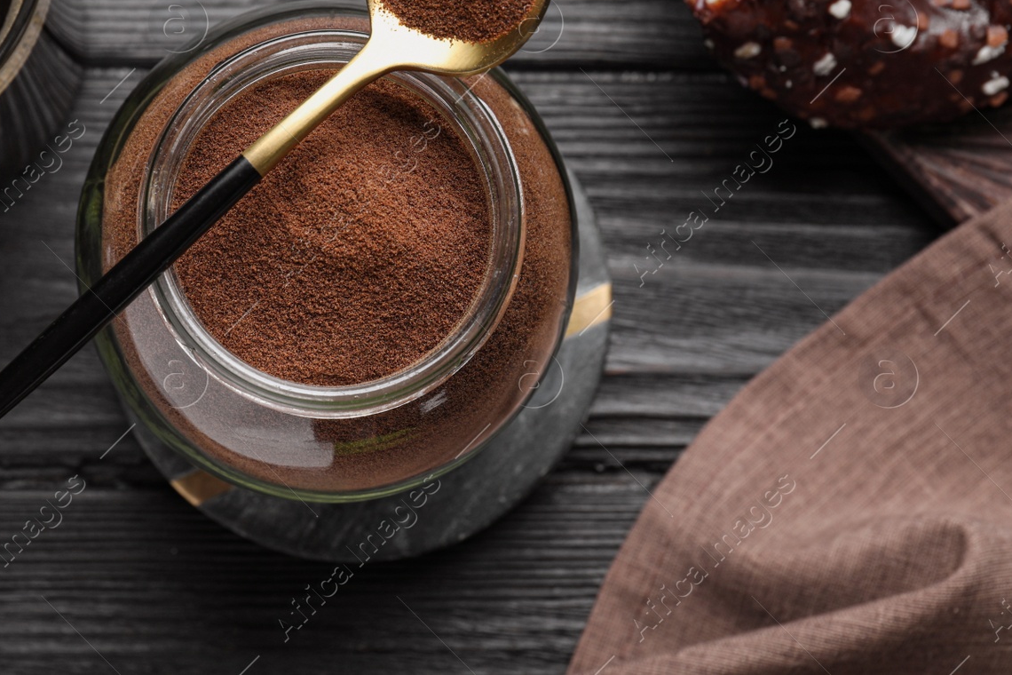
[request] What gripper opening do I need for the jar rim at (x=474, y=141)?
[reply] Roughly 64 mm.
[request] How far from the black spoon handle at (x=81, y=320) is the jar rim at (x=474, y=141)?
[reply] I get 72 mm.
